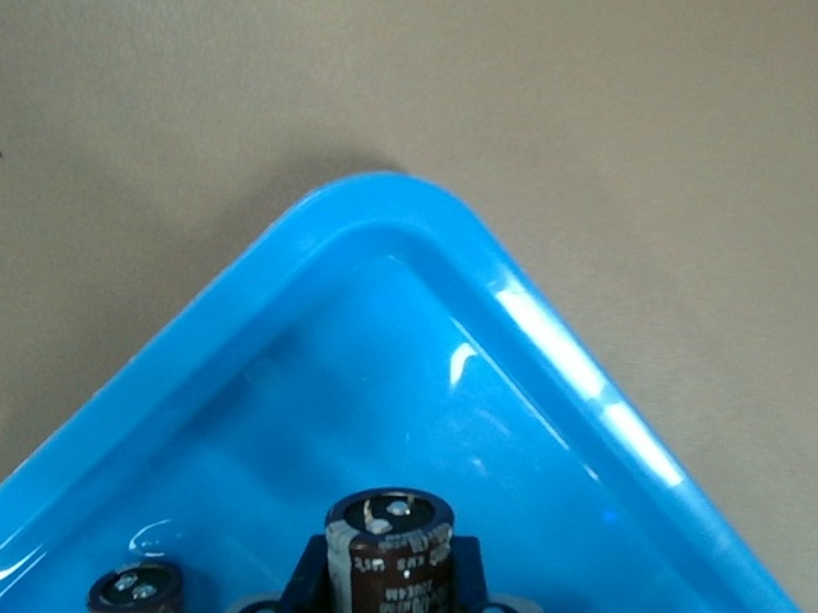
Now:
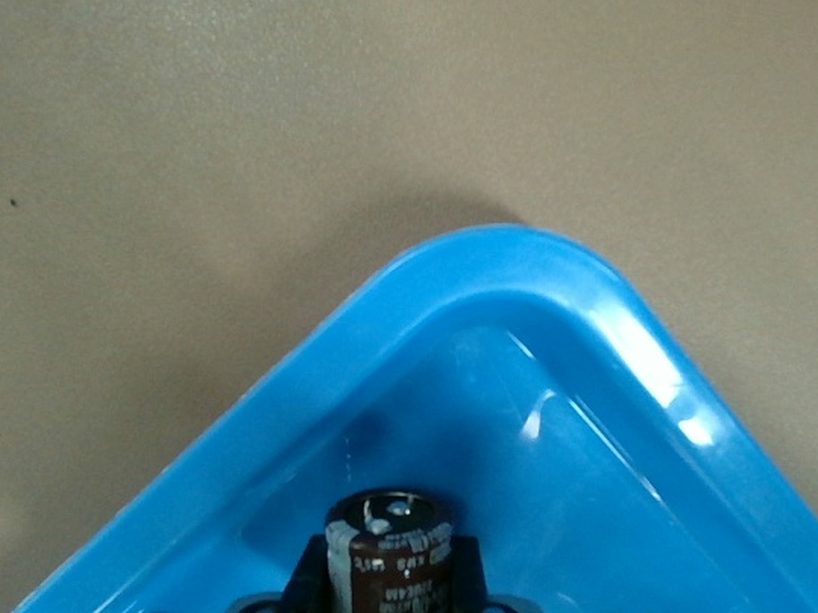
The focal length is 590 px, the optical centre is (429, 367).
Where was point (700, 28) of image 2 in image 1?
[541, 28]
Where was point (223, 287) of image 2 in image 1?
[175, 225]
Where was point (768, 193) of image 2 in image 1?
[598, 156]
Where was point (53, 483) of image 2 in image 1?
[35, 388]
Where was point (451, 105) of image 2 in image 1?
[353, 83]
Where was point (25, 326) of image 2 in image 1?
[10, 257]
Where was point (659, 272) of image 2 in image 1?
[518, 216]
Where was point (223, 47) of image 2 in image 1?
[172, 33]
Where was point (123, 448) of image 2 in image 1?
[94, 358]
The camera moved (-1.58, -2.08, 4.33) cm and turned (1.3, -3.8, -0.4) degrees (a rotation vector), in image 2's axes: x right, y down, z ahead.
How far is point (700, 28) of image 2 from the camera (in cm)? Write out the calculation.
Match in image 1: (541, 28)
Lens distortion: small
With the camera's turn undone = (541, 28) rotated by (-1.3, 3.8, 0.4) degrees = (583, 42)
Parallax in x = 583 - 700 = -117 px
Pixels from centre = 583 - 429 = 154 px
Depth = (focal length · move right - pixels from centre · move ahead) / parallax = (590 · (-1.58) - 154 · 4.33) / (-117) = (-932.2 - 666.82) / (-117) = -1599.02 / (-117) = 13.7 cm
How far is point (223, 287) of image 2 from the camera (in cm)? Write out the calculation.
Match in image 1: (175, 225)
Lens distortion: small
With the camera's turn undone = (175, 225) rotated by (-1.3, 3.8, 0.4) degrees = (222, 241)
Parallax in y = 241 - 287 = -46 px
Pixels from centre = 241 - 367 = -126 px
Depth = (focal length · move down - pixels from centre · move ahead) / parallax = (590 · (-2.08) - (-126) · 4.33) / (-46) = (-1227.2 - (-545.58)) / (-46) = -681.62 / (-46) = 14.8 cm
